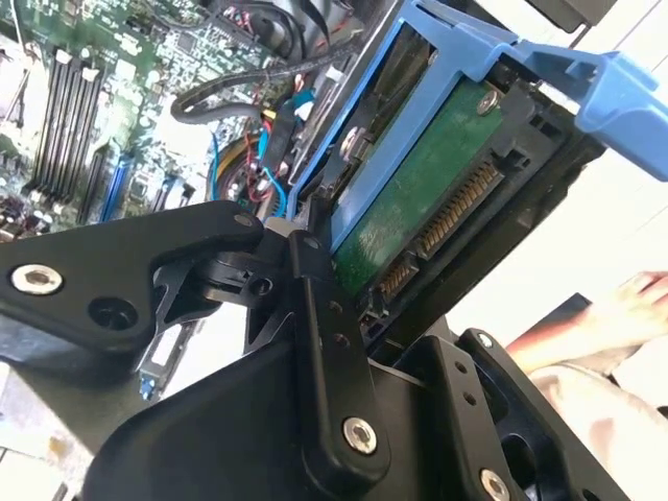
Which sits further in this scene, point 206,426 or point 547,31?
point 547,31

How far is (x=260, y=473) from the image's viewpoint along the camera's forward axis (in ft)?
0.198

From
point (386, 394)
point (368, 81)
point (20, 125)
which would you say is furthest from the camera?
point (20, 125)

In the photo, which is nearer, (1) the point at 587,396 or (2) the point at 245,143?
(2) the point at 245,143

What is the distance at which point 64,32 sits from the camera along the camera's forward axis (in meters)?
0.321

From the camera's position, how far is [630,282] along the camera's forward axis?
0.582 metres

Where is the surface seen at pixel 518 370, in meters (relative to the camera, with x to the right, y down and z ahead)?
(0.050, 0.033, 0.111)

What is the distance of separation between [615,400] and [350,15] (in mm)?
887

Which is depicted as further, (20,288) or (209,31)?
(209,31)

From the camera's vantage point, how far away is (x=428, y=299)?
0.106 metres

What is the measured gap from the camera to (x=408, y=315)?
11.0 centimetres

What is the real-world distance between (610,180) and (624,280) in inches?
10.31

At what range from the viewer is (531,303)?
477 mm

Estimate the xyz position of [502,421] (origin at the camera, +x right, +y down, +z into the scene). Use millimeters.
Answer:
(43, 43, 103)

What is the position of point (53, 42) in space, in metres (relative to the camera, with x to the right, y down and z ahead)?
(-0.221, -0.164, 0.324)

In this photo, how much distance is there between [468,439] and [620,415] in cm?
91.3

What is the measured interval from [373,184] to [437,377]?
6.0 centimetres

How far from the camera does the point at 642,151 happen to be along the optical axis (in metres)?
0.071

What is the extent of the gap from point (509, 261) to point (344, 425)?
0.421m

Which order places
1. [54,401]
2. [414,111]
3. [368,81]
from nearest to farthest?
[54,401], [414,111], [368,81]

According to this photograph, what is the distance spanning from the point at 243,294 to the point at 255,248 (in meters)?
0.013

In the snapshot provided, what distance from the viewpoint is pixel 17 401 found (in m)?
0.062

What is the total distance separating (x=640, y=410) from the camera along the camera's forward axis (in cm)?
78.5
